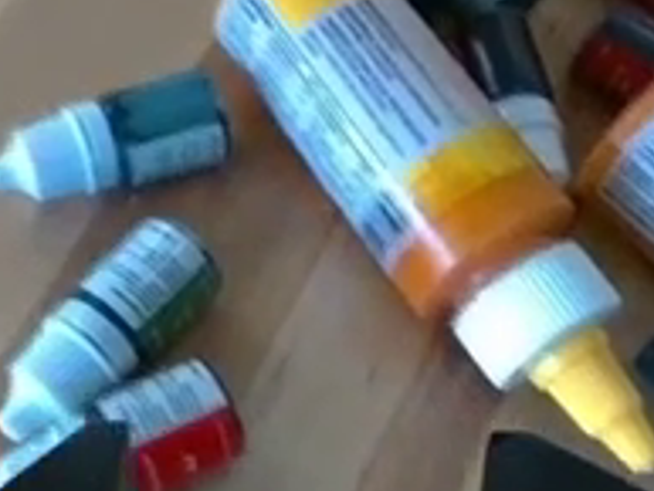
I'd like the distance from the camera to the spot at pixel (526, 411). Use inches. 8 inches
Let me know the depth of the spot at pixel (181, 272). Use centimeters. 20 centimeters
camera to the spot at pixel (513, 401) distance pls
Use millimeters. 216 millimeters
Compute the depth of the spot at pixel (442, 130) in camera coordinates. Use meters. 0.21 meters
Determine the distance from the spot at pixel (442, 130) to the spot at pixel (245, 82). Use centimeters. 6 centimeters
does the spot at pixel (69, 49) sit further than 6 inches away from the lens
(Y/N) Y
